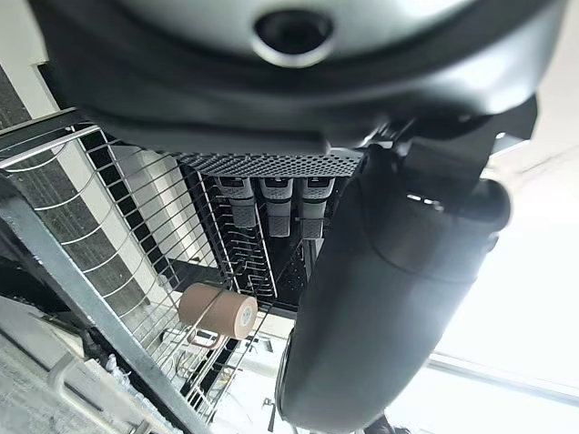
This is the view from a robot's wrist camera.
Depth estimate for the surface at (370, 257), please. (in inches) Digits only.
2.6
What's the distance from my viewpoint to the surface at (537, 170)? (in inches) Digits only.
29.0
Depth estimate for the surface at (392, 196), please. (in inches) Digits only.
2.4
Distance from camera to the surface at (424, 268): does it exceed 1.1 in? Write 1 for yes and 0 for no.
1
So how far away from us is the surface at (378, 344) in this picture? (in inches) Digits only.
2.9
